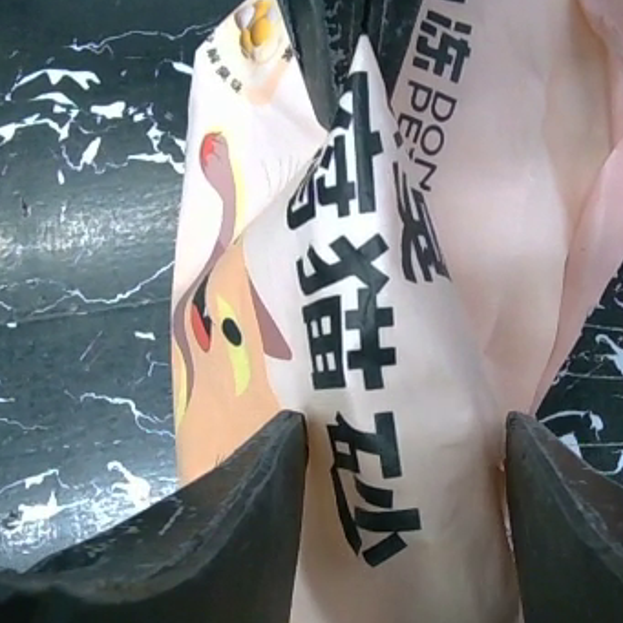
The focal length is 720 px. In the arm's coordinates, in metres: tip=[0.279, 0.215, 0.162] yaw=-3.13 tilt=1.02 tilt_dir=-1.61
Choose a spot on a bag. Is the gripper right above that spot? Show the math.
Bag: pixel (459, 19)
Where the gripper would land: (407, 435)
Gap right in the picture ≈ 0.013 m
Gap up in the picture ≈ 0.099 m
Picture right, in the arm's axes = (cos(yaw), sin(yaw)) = (cos(-3.13), sin(-3.13)) = (-1.000, -0.012)
Picture up, in the arm's axes = (-sin(yaw), cos(yaw)) = (0.012, -1.000)
Move = gap right × picture right + gap up × picture up = 0.013 × (-1.000, -0.012) + 0.099 × (0.012, -1.000) = (-0.012, -0.099) m
Goal = tip + move = (0.279, 0.215) + (-0.012, -0.099) = (0.267, 0.116) m
Length of the move = √((-0.012)² + (-0.099)²) = 0.100 m
Lined up (within 0.02 m)? 0.100 ≥ 0.02, so no
